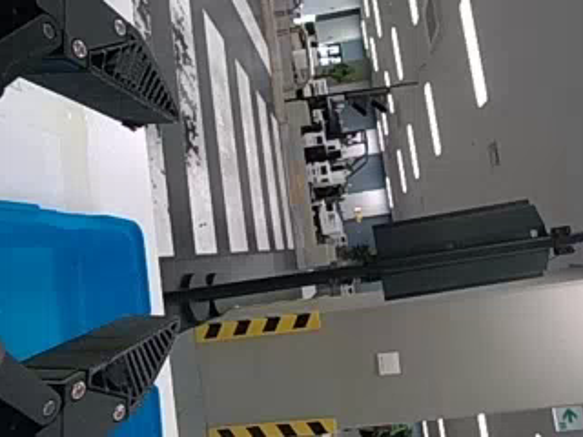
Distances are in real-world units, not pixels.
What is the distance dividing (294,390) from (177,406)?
0.669 metres

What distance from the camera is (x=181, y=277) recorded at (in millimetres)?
2477

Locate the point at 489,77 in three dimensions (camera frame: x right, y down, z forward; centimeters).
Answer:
(209.6, -150.1, 404.0)

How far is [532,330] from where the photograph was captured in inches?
85.28

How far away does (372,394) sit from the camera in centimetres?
231.0

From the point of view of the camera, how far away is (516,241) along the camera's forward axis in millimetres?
1557

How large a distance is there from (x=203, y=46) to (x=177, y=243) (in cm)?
191.1

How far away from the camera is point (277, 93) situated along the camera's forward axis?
6.860 meters

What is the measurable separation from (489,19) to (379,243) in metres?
3.397

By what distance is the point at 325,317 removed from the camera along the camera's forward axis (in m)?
2.399

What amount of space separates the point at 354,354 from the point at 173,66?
225.7 cm

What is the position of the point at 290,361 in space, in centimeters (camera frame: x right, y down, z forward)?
(-0.3, 87.2, 241.6)

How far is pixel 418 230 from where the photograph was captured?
67.43 inches

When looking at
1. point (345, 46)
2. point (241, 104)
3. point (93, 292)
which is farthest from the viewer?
point (345, 46)

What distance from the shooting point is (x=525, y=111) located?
3.350m

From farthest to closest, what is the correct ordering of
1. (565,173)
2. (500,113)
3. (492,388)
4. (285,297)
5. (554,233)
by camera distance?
(285,297)
(500,113)
(565,173)
(492,388)
(554,233)

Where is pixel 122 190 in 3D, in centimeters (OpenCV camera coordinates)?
(-25.3, -4.3, 61.2)

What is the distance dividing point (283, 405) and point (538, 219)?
1762 millimetres

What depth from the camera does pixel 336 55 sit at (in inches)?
292.83

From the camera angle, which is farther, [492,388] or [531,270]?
[492,388]

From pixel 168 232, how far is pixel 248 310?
0.794m

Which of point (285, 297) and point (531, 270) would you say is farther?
point (285, 297)

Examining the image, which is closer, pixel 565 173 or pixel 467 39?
pixel 565 173
